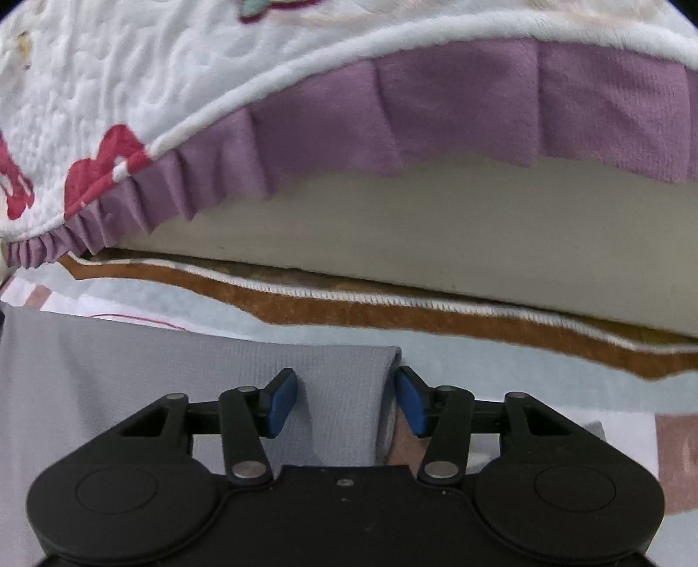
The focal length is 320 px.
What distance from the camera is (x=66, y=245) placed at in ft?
0.932

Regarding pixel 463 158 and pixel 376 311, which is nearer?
pixel 463 158

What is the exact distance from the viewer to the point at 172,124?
13.9 cm

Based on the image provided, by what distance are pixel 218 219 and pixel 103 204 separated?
0.120 metres

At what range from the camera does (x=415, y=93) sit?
0.095m

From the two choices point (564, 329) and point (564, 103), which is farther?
point (564, 329)

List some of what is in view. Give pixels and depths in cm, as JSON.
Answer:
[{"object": "purple ruffle", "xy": [480, 100], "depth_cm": 8.7}]

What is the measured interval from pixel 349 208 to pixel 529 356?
130 millimetres

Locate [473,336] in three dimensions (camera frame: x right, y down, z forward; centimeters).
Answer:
(7.5, 1.9, 17.8)

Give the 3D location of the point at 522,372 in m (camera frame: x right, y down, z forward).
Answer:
(0.099, 0.038, 0.158)

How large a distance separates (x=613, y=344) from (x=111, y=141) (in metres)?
0.360

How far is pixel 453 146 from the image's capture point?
0.104m

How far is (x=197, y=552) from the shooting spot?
1.36 inches

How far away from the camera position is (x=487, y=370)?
0.535 ft

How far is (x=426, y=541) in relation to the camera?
39 mm

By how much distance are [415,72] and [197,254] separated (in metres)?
0.217

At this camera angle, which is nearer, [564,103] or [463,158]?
[564,103]

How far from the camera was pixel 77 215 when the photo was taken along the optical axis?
0.757ft
